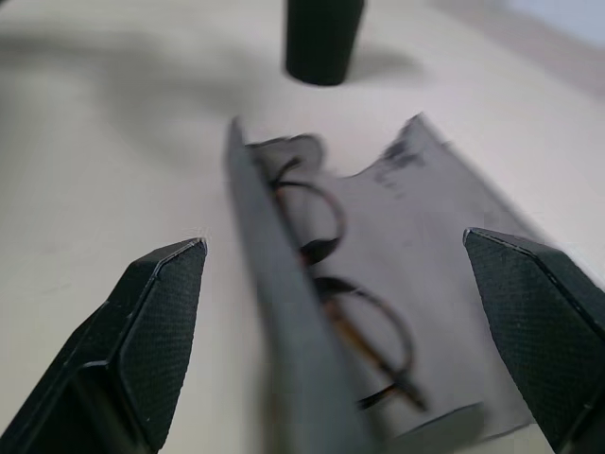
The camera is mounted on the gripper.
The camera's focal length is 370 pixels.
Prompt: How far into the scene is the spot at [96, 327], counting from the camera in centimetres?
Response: 6.1 centimeters

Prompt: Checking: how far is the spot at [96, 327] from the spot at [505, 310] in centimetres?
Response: 8.2 centimeters

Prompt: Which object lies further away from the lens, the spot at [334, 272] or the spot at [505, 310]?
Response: the spot at [334, 272]

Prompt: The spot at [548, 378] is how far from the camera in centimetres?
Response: 6.8 centimeters

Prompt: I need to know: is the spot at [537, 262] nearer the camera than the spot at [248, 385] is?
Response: yes

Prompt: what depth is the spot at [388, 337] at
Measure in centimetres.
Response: 13.8 centimeters

